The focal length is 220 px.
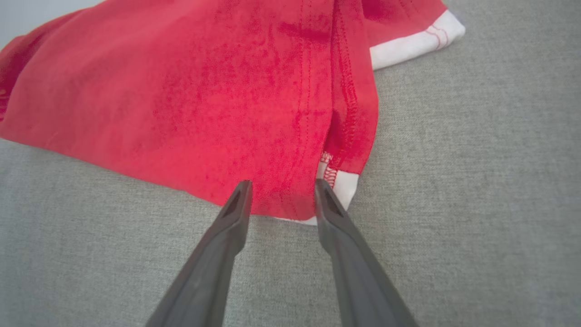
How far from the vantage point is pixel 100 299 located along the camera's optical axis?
135mm

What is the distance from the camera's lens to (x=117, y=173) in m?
0.159

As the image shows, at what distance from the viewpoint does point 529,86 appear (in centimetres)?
11.7

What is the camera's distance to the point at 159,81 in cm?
14.3

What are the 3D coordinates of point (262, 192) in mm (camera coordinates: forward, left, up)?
(127, 17, -7)

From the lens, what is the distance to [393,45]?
0.135 metres

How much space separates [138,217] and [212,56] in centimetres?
11.6

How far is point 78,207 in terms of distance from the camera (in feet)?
0.519

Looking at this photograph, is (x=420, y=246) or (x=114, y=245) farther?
(x=114, y=245)

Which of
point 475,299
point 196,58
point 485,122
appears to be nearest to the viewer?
point 475,299

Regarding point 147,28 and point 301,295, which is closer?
point 301,295

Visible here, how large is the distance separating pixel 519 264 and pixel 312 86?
0.136 m

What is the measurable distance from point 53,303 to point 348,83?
24.6cm

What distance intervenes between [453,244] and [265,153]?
0.351 feet

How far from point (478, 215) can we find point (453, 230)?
0.014 metres

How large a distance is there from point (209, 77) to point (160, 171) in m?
0.071

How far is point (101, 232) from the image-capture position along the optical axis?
0.148 meters

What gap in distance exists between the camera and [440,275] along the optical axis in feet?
0.328

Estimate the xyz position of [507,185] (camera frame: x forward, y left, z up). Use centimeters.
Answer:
(10.4, -10.6, -0.3)

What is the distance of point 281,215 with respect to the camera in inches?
4.87

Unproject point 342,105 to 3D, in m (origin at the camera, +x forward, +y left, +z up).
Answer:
(0.128, -0.030, 0.044)

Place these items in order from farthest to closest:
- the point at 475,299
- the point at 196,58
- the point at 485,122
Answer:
the point at 196,58 > the point at 485,122 > the point at 475,299

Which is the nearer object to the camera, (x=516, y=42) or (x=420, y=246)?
(x=420, y=246)
